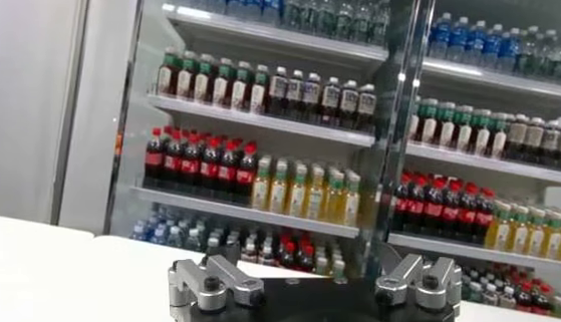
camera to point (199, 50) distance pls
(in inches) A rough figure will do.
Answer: 64 in
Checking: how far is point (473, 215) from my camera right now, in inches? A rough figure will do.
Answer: 50 in
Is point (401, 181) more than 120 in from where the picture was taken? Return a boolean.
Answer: false
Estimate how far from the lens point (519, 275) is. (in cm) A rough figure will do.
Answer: 139 cm
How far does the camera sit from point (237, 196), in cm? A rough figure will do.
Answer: 130 cm
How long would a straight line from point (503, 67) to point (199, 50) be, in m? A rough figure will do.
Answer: 1.37 m
